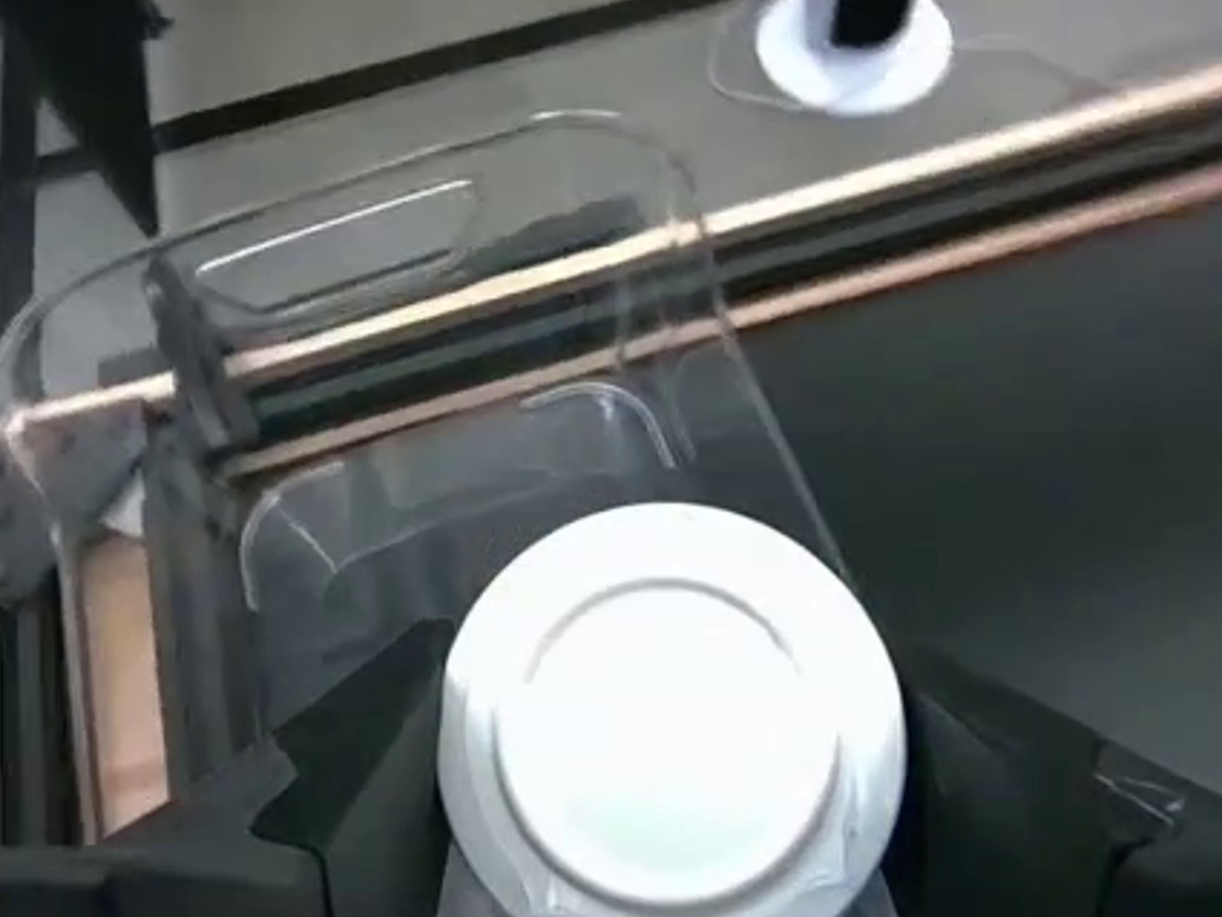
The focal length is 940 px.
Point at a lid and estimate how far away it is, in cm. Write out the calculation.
Position in the image: (674, 705)
Edge pixels: (444, 744), (901, 744)
Apparent size = 901 - 444 = 457 px
Real size: about 4.3 cm
Depth = focal length * real size / apparent size = 940 * 4.3 / 457 = 8.8 cm
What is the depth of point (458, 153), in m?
0.236
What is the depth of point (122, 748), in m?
0.284
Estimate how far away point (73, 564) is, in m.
0.300
